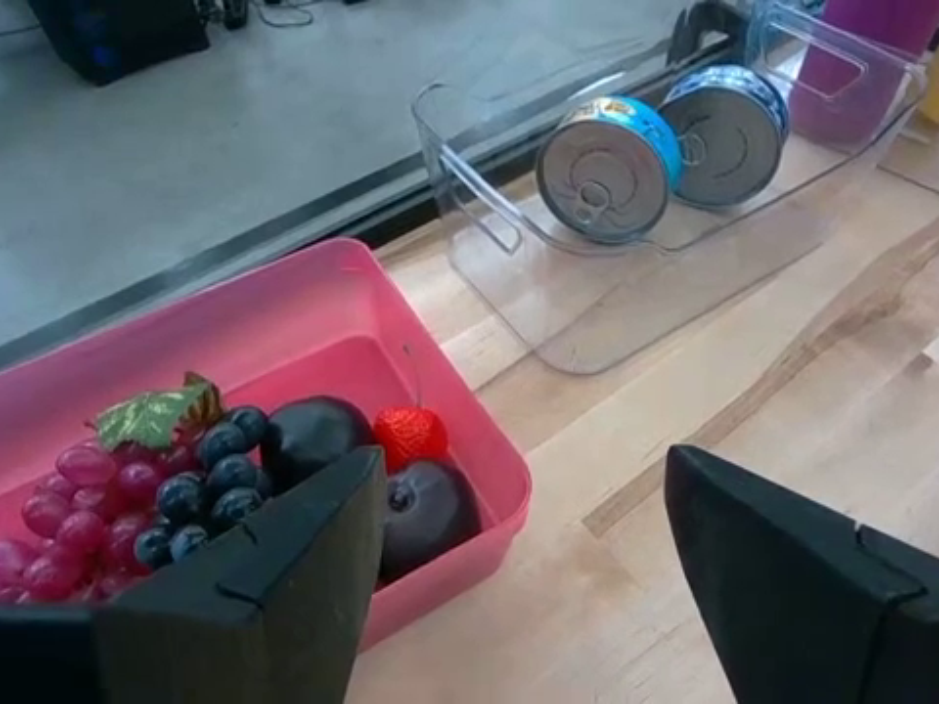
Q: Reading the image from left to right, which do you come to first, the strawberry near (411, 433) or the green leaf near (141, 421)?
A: the green leaf
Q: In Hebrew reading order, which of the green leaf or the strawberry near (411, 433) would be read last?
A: the green leaf
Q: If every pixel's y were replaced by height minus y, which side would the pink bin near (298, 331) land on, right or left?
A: left
